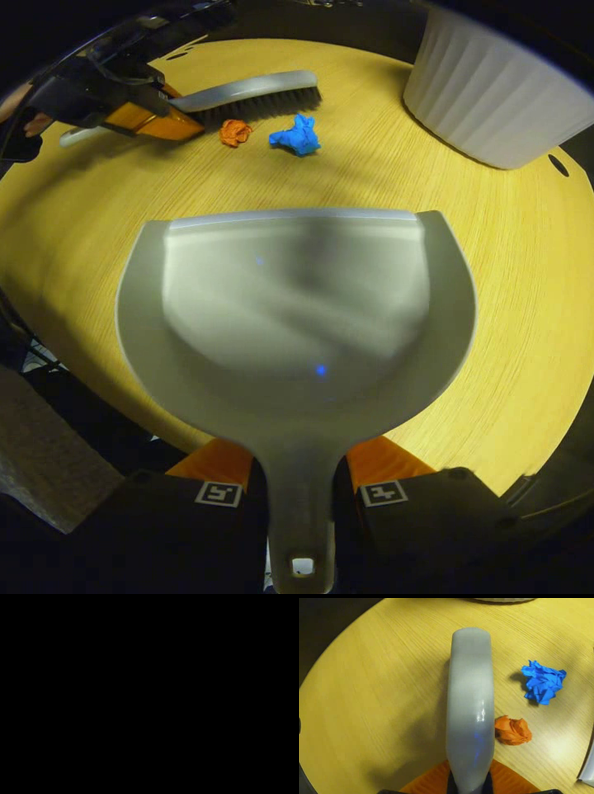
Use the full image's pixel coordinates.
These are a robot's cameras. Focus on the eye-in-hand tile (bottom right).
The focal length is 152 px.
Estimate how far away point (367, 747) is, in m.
0.16
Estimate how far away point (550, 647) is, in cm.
15.8
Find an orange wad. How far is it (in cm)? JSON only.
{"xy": [513, 730], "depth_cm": 12.7}
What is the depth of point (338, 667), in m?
0.21
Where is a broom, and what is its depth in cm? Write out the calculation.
Position in the image: (470, 707)
Endpoints: (445, 743), (494, 743)
Size in pixels = 494 - 445 = 49 px
Real size ≈ 3.4 cm
Depth = focal length × real size / size in pixels = 152 × 3.4 / 49 = 10.5 cm
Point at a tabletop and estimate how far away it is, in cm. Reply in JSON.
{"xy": [376, 697], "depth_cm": 17.5}
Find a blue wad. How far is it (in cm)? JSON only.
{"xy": [543, 681], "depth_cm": 13.3}
